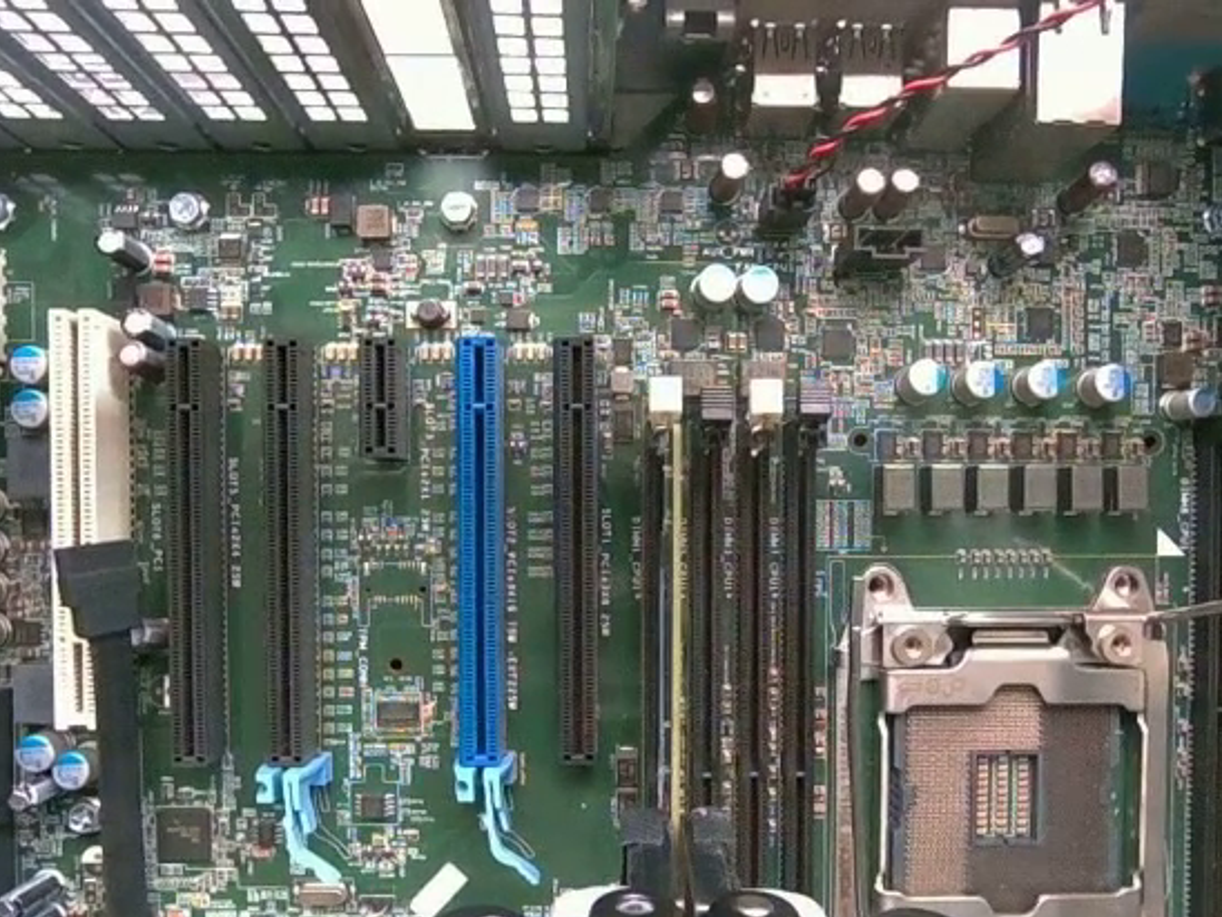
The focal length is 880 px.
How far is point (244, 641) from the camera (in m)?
0.193
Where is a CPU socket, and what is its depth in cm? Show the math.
Pixel: (1011, 795)
Edge pixels: (855, 781), (1167, 771)
Apparent span = √((1167 − 855)² + (781 − 771)²) = 312 px
Real span ≈ 7.2 cm
Depth = focal length × real span ÷ apparent span = 880 × 7.2 ÷ 312 = 20.3 cm
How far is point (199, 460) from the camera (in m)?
0.188
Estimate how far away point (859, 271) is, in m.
0.195
